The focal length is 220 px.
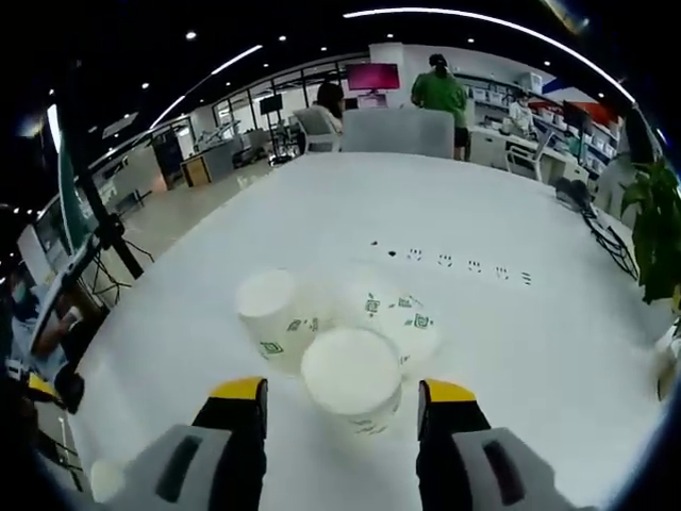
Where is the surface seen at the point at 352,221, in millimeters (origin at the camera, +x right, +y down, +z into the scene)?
(19, -89, 384)

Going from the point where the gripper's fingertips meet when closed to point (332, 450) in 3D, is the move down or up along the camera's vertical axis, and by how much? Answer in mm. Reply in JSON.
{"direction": "down", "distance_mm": 86}

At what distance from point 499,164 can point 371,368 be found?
261.4 centimetres

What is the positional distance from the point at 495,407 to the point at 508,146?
2604 millimetres

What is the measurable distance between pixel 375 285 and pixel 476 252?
21.0 centimetres

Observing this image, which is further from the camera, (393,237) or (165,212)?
(165,212)

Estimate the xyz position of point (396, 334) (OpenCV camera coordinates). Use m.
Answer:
(0.039, 0.045, 0.155)

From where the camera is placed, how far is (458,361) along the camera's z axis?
0.179m

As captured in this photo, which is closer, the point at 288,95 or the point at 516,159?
the point at 516,159

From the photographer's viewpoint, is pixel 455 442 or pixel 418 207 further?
pixel 418 207

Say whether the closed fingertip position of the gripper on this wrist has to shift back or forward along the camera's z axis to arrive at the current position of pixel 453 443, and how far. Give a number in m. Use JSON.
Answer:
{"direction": "back", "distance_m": 0.077}

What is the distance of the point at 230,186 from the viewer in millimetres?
3177

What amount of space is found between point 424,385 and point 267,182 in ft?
2.334

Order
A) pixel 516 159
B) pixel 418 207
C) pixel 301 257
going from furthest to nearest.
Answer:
pixel 516 159
pixel 418 207
pixel 301 257

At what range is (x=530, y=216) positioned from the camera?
1.171 ft

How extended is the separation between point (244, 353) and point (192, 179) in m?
4.939

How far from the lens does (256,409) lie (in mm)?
71

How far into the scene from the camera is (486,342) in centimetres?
18.7

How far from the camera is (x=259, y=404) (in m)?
0.075

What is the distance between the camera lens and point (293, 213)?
0.442 metres

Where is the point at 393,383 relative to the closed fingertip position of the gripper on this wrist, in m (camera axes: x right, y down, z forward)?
(0.014, -0.001, -0.030)

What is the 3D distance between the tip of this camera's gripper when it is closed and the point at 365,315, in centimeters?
4.4

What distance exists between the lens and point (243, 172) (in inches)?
148.12

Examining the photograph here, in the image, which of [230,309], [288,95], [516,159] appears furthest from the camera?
[288,95]

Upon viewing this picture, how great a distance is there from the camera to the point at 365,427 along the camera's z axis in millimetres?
108

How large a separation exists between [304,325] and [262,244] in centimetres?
24.8

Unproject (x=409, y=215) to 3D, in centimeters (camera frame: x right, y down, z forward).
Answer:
(12.1, -10.4, 38.2)
